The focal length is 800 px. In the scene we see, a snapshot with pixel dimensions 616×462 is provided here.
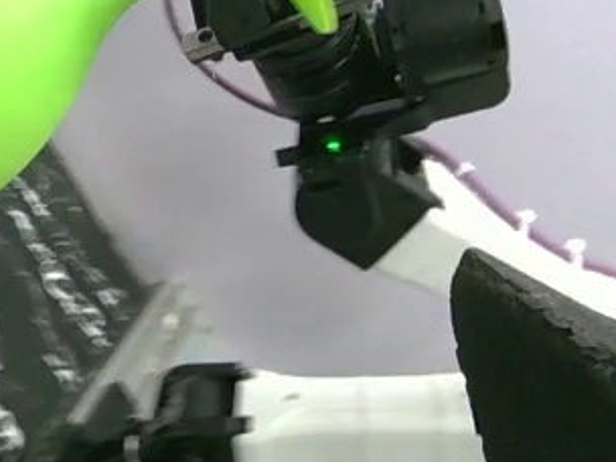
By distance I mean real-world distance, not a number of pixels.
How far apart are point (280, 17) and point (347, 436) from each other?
13.16 inches

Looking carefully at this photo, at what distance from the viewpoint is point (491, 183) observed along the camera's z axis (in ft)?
2.512

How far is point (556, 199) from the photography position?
0.765 metres

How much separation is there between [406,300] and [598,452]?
73.9 cm

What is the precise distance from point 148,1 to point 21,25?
0.582m

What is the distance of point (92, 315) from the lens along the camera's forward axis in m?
0.708

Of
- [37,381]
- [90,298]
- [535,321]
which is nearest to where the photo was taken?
[535,321]

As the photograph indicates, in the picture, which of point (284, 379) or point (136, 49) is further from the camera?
point (136, 49)

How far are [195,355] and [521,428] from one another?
0.748 m

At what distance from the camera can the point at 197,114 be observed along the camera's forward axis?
30.67 inches

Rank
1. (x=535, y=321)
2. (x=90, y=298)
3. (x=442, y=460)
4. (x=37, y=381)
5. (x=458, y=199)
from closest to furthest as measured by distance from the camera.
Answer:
(x=535, y=321) → (x=458, y=199) → (x=442, y=460) → (x=37, y=381) → (x=90, y=298)

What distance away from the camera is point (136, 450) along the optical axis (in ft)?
1.823

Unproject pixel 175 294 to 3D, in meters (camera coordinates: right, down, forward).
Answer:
(-0.144, 0.068, 0.856)

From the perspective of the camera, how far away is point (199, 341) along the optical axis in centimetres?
86.6

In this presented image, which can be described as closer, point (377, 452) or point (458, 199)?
point (458, 199)

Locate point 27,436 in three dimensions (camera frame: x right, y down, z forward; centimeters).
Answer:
(-20.5, 15.0, 57.4)

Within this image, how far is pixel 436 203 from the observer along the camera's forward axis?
43.3 centimetres

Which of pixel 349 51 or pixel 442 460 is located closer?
pixel 349 51

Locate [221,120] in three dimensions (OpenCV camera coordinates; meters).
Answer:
(-0.086, -0.110, 0.779)

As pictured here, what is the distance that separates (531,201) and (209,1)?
0.539m

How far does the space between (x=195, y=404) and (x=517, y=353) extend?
46.2 cm

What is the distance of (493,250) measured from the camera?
0.444 meters

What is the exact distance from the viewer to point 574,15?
69.8 cm
